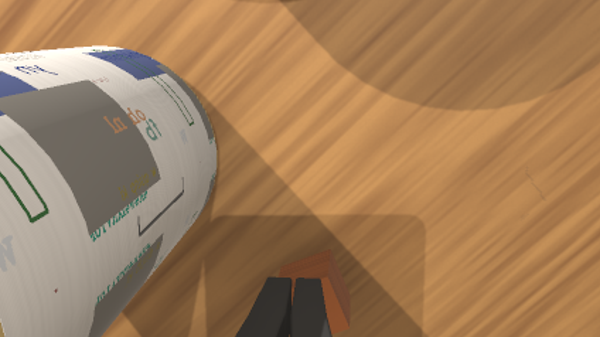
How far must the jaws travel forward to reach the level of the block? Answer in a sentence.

Ignoring sideways offset, the block is ahead of the fingertips along the approach axis by 9 mm.

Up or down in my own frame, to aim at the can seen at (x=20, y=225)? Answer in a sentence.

As shown by the wrist cam, the gripper reaches the can seen at (x=20, y=225) in aim by moving up.

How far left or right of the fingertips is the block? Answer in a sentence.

Seen from the wrist camera, the block is offset from the fingertips by 12 mm to the right.

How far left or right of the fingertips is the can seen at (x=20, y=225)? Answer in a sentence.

Lining my fingers up with the can seen at (x=20, y=225) takes a sideways move of 35 mm to the left.

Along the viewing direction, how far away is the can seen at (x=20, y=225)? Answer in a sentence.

The can seen at (x=20, y=225) is at a depth of 72 mm.

